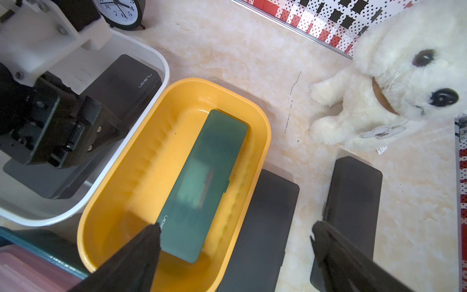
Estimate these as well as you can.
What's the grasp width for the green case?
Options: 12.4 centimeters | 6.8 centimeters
6.8 centimeters
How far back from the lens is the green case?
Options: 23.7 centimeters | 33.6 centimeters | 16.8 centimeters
23.7 centimeters
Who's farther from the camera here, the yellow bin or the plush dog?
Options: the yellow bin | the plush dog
the yellow bin
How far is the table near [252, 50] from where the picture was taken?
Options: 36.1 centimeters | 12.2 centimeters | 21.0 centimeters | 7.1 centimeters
36.1 centimeters
